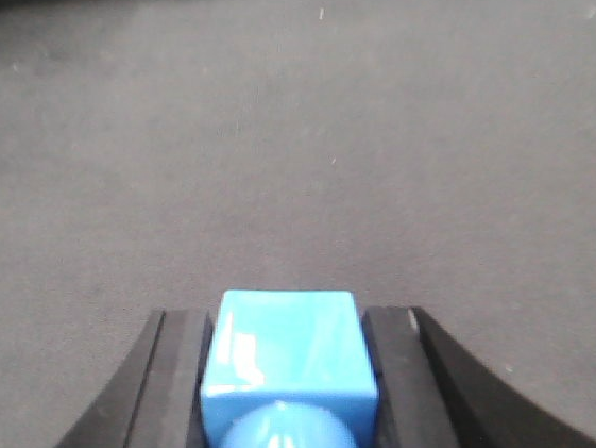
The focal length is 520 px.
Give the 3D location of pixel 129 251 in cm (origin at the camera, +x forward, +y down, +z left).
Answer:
(44.1, 2.3, 14.2)

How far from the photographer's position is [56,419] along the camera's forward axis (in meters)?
0.351

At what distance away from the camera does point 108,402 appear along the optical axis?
0.089 metres

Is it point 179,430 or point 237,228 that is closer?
point 179,430

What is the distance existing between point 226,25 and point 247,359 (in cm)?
63.9

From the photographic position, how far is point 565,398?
1.074 ft

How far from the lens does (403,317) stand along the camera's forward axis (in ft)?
0.364

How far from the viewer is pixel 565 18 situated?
0.583 m

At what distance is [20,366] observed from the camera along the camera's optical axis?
0.381 metres

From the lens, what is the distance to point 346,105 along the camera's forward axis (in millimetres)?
533

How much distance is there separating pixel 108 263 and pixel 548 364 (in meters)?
0.332

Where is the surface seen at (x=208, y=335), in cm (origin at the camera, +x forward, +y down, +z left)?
(10.4, 2.2, 1.8)

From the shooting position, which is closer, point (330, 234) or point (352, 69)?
point (330, 234)

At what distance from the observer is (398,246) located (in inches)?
16.15

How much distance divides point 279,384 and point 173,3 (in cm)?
72.9

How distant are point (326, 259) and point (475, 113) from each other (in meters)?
0.215

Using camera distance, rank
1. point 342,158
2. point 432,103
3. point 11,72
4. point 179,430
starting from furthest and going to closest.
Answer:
point 11,72, point 432,103, point 342,158, point 179,430

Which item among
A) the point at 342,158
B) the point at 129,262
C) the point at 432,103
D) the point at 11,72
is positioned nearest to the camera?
the point at 129,262

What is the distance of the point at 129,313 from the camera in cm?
40.0

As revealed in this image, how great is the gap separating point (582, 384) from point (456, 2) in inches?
18.51

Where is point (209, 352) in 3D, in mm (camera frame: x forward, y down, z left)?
(99, 24, 17)

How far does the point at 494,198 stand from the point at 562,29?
0.869 feet
